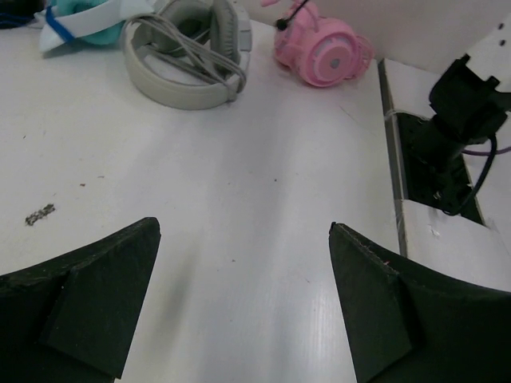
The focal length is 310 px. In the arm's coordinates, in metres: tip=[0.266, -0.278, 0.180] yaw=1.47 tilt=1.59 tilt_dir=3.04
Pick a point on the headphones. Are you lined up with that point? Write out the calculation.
Headphones: at (322, 48)
Going straight down, the gripper lands at: (214, 333)
Gap right in the picture: about 0.119 m
Gap up in the picture: about 0.396 m
Picture right, in the arm's axes = (cos(yaw), sin(yaw)) = (cos(1.47), sin(1.47)) = (0.101, 0.995)
Picture up, in the arm's axes = (-sin(yaw), cos(yaw)) = (-0.995, 0.101)
Move = gap right * picture right + gap up * picture up = 0.119 * (0.101, 0.995) + 0.396 * (-0.995, 0.101) = (-0.382, 0.158) m
Goal = tip + move = (0.266, -0.278) + (-0.382, 0.158) = (-0.116, -0.120) m
Length of the move = sqrt((-0.382)^2 + 0.158^2) = 0.413 m
Lined up (within 0.02 m)? 0.413 >= 0.02, so no
